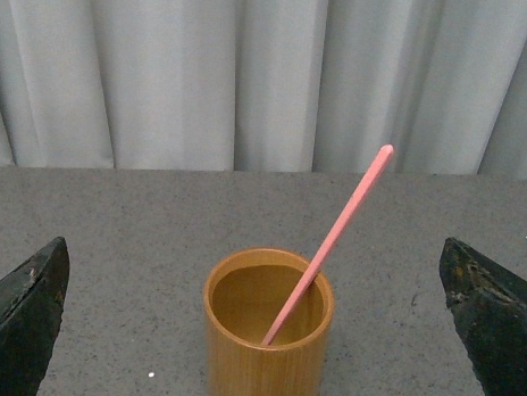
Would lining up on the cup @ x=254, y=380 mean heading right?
yes
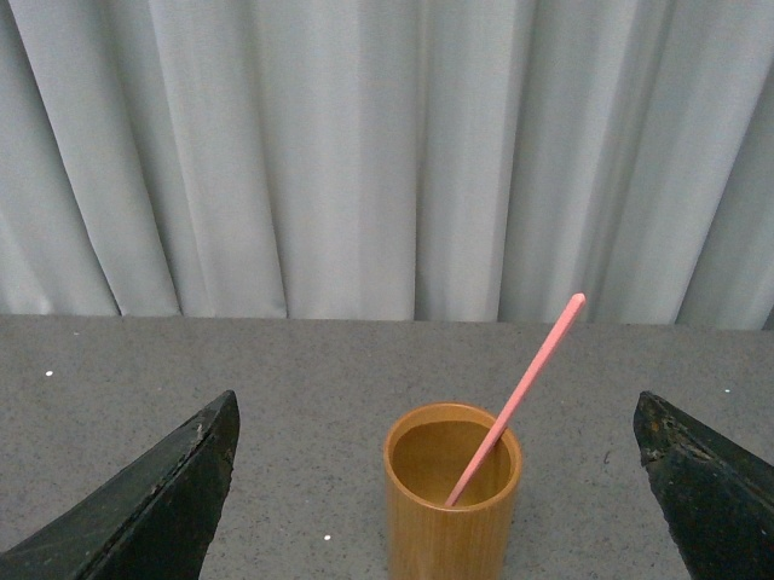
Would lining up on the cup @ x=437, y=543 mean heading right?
yes
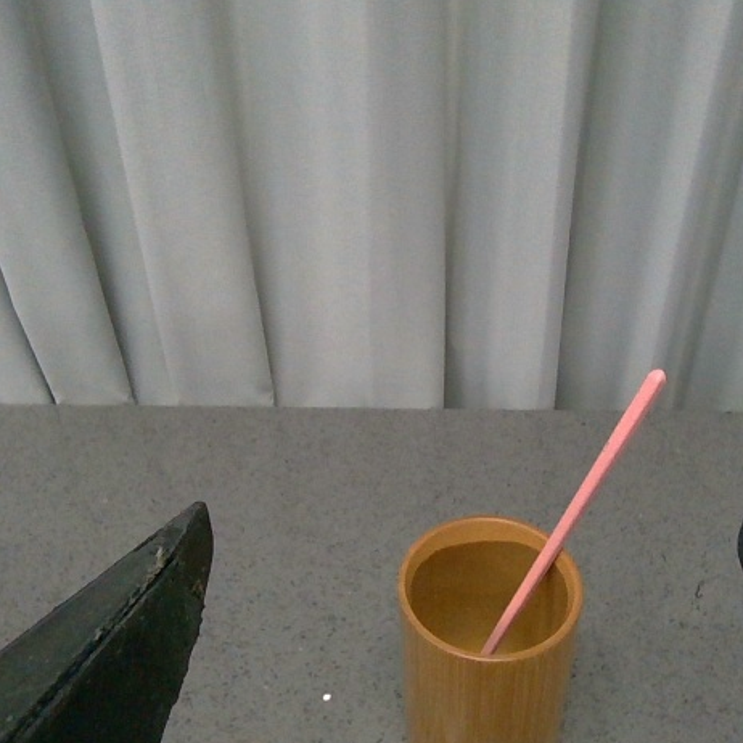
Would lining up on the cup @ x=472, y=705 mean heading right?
yes
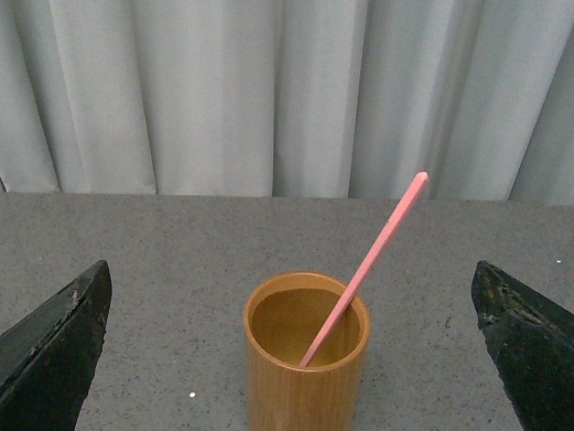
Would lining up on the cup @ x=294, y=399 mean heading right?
yes
